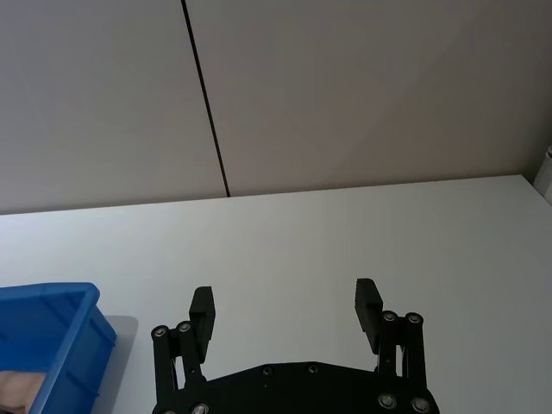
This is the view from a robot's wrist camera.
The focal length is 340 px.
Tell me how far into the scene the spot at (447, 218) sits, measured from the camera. 43.1 centimeters
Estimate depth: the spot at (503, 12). 35.1 centimeters
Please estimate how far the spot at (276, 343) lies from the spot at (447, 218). 26.9 centimeters
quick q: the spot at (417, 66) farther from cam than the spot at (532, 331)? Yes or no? Yes
